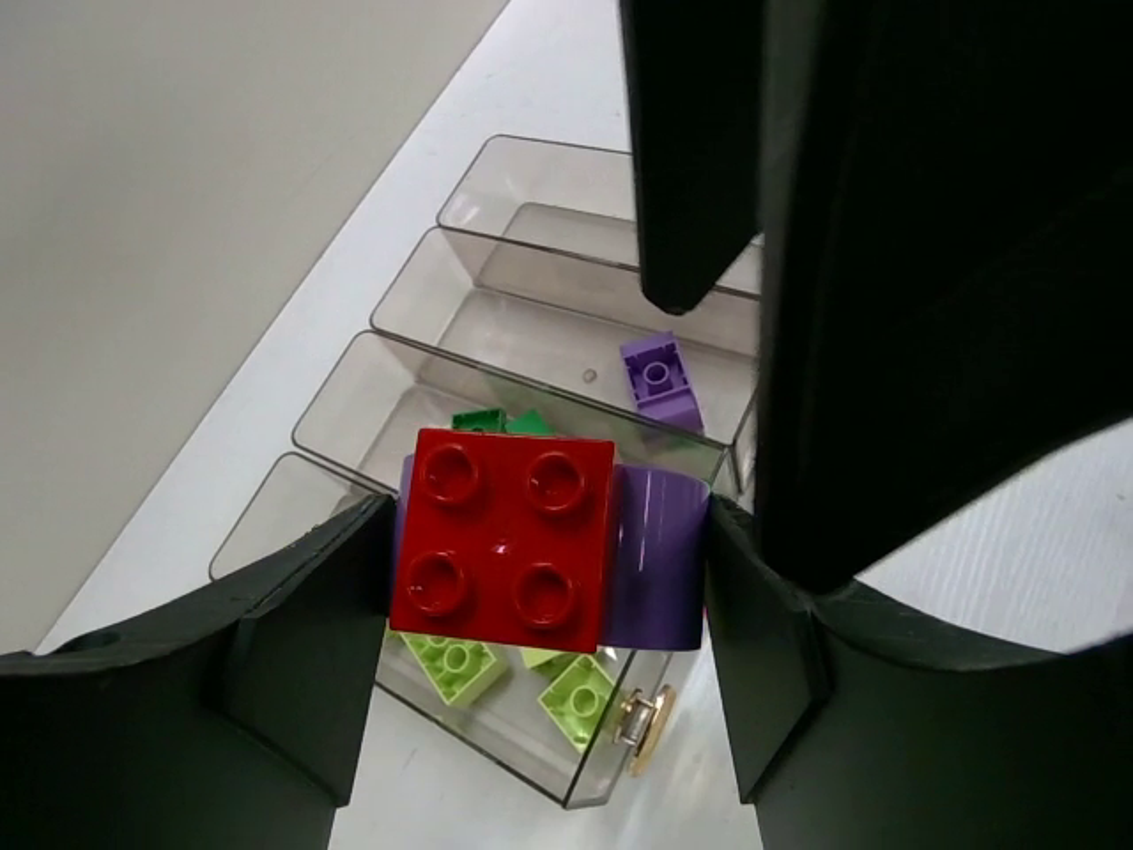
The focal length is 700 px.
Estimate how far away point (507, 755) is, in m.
0.331
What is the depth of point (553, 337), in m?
0.432
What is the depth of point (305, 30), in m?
0.455
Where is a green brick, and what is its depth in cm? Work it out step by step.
Pixel: (576, 698)
Edge pixels: (558, 726), (607, 675)
Size in pixels = √((607 - 558)² + (726 - 675)²) = 71 px
True size ≈ 3.1 cm
Depth = focal length × true size / size in pixels = 700 × 3.1 / 71 = 30.6 cm
